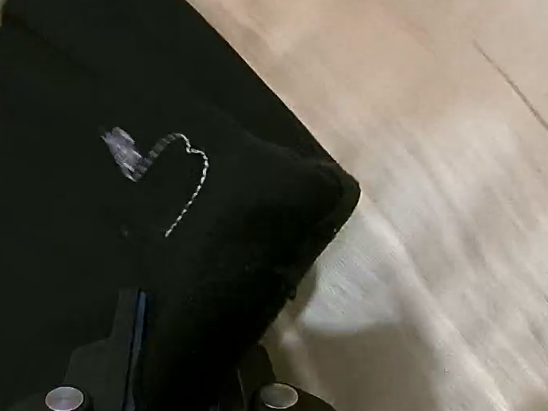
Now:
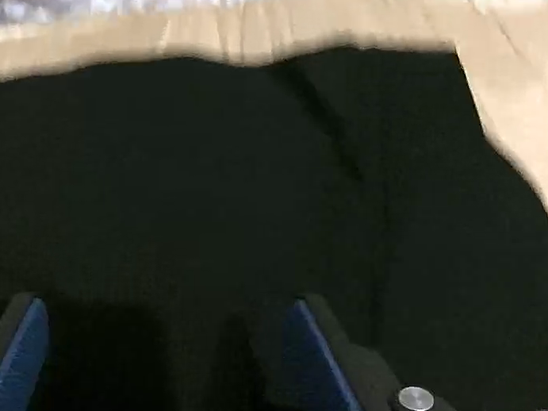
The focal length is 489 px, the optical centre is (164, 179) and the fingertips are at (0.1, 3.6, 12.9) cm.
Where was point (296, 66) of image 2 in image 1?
[3, 14]
